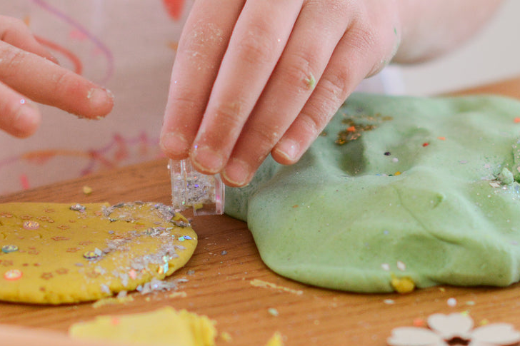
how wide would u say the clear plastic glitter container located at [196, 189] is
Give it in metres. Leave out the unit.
0.017

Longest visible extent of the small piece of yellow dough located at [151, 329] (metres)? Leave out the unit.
0.042

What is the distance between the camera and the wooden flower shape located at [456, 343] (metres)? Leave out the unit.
0.368

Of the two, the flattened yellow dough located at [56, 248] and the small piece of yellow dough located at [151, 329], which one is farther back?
flattened yellow dough

